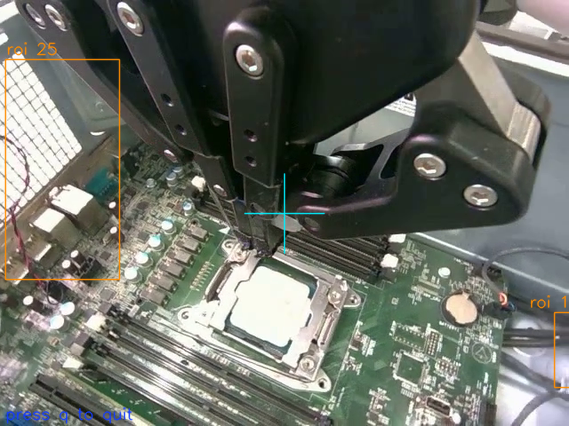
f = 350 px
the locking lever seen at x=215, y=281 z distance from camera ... 22.9 cm
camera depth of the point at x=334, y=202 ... 10.1 cm
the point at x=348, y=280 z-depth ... 24.0 cm
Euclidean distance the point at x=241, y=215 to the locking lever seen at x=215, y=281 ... 10.5 cm
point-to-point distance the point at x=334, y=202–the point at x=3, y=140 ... 19.6 cm
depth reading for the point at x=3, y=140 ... 19.1 cm
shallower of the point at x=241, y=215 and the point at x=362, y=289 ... the point at x=241, y=215
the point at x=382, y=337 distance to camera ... 22.1 cm
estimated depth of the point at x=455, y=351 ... 21.8 cm
